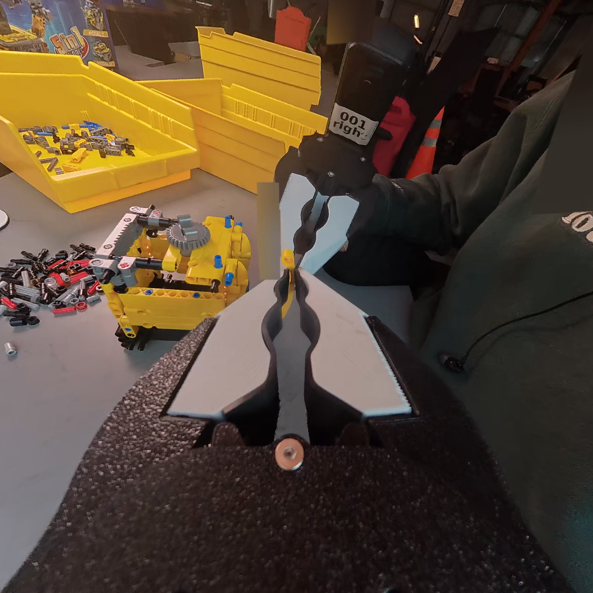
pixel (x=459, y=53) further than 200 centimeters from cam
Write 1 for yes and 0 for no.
0
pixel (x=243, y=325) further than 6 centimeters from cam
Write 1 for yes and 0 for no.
1
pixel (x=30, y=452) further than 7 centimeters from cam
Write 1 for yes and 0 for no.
1
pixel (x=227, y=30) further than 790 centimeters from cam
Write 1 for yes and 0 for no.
0
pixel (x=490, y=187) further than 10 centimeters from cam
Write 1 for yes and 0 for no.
1
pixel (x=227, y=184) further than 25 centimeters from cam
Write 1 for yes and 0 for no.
1
